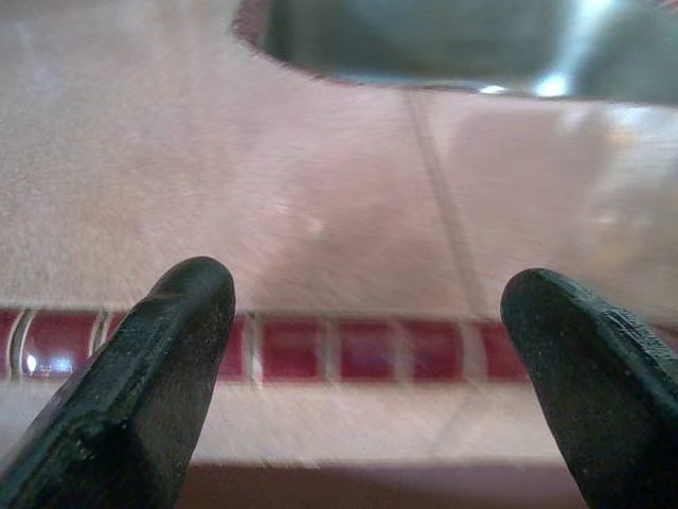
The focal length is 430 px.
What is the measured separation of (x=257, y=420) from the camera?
0.12m

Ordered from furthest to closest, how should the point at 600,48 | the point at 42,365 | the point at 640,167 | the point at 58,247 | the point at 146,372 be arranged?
the point at 600,48, the point at 640,167, the point at 58,247, the point at 42,365, the point at 146,372

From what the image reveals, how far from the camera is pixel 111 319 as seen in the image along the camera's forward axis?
0.385ft

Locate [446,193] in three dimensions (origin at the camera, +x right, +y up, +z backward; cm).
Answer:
(4.2, 2.5, -16.8)

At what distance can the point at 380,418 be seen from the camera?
119 millimetres

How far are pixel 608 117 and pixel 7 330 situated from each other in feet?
0.91

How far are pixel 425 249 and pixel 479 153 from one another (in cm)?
7.1

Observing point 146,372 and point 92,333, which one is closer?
point 146,372

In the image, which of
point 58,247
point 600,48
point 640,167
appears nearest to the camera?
point 58,247

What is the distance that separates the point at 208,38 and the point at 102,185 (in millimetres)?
141

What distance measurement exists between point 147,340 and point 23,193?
120mm

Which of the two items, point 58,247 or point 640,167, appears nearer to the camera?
point 58,247

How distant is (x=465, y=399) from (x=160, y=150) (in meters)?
0.14

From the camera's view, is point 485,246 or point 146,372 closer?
point 146,372

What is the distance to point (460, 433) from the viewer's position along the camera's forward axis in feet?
0.42

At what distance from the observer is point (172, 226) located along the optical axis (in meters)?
0.14

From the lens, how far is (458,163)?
7.19 inches

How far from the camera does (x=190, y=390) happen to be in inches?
2.92

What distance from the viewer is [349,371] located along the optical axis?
0.12 metres

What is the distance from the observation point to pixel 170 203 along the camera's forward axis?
5.90 inches

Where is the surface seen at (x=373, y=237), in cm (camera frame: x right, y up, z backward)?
(1.2, 0.7, -14.8)

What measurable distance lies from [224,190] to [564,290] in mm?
118

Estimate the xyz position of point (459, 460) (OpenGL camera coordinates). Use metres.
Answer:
(0.041, -0.070, -0.145)
